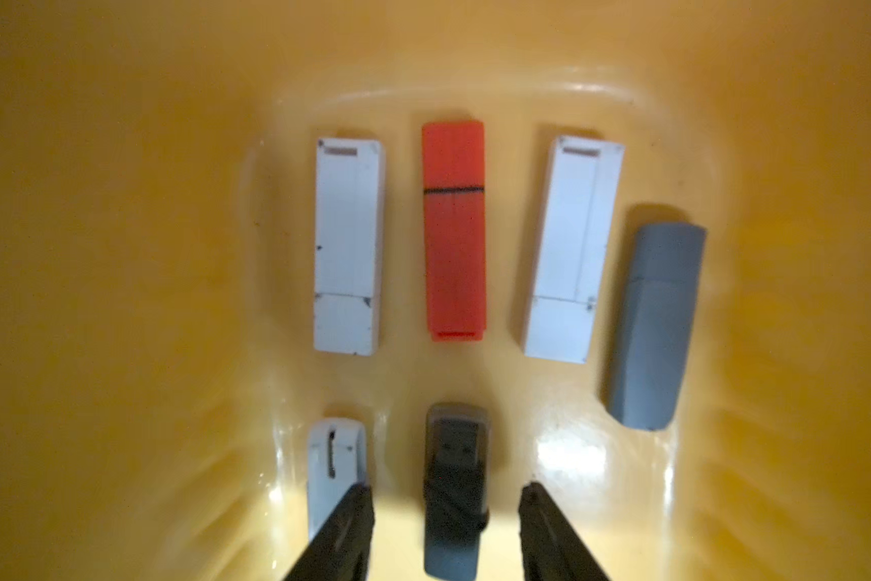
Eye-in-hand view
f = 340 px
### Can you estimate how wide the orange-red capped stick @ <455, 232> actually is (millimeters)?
17 millimeters

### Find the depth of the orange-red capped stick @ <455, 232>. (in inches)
3.7 inches

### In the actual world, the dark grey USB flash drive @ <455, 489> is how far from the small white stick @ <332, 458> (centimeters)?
3.8 centimeters

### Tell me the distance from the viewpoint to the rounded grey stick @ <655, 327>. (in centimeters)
9.6 centimeters

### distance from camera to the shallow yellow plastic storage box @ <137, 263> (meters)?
0.077 meters

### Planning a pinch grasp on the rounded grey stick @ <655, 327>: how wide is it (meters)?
0.020 meters

